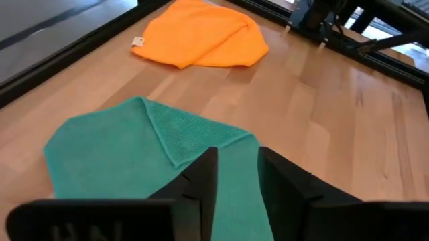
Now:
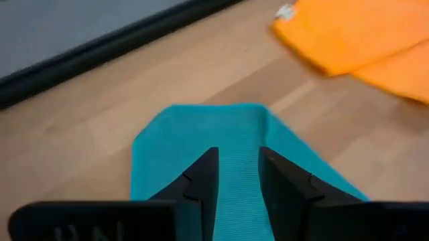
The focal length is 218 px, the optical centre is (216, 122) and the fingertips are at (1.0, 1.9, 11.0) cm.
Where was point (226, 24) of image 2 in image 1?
[97, 58]
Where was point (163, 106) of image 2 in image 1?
[63, 120]
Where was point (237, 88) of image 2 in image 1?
[119, 93]
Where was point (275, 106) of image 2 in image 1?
[152, 95]
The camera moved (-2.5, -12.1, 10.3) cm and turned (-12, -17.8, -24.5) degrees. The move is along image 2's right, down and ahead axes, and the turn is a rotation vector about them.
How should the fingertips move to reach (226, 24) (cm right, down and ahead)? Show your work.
Match in image 1: (97, 58)
Lens distortion: small
Corrected for the turn = (97, 58) rotated by (12, 17.8, 24.5) degrees = (211, -17)
Disparity in y = -17 − 24 = -41 px
Pixels from centre = -17 − 122 = -139 px
Depth = (focal length × move down − pixels from centre × move ahead) ÷ disparity = (218 × (-12.1) − (-139) × 10.3) ÷ (-41) = (-2637.8 − (-1431.7)) ÷ (-41) = -1206.1 ÷ (-41) = 29.4 cm
Right of the camera = (x − centre x) × depth ÷ focal length = (226 − 216) × 29.4 ÷ 218 = 1.3 cm
Down from the camera = (y − centre y) × depth ÷ focal length = (24 − 122) × 29.4 ÷ 218 = -13.2 cm
From the fingertips = (right, down, depth) − fingertips = (1.3, -13.2, 29.4) − (1.0, 1.9, 11.0) = (0.3, -15.1, 18.4) cm
Between the fingers? no
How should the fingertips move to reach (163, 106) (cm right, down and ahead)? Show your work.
Match in image 1: (63, 120)
Lens distortion: small
Corrected for the turn = (63, 120) rotated by (12, 17.8, 24.5) degrees = (164, 34)
Disparity in y = 34 − 106 = -72 px
Pixels from centre = 34 − 122 = -88 px
Depth = (focal length × move down − pixels from centre × move ahead) ÷ disparity = (218 × (-12.1) − (-88) × 10.3) ÷ (-72) = (-2637.8 − (-906.4)) ÷ (-72) = -1731.4 ÷ (-72) = 24.0 cm
Right of the camera = (x − centre x) × depth ÷ focal length = (163 − 216) × 24.0 ÷ 218 = -5.8 cm
Down from the camera = (y − centre y) × depth ÷ focal length = (106 − 122) × 24.0 ÷ 218 = -1.8 cm
From the fingertips = (right, down, depth) − fingertips = (-5.8, -1.8, 24.0) − (1.0, 1.9, 11.0) = (-6.8, -3.7, 13.0) cm
Between the fingers? no
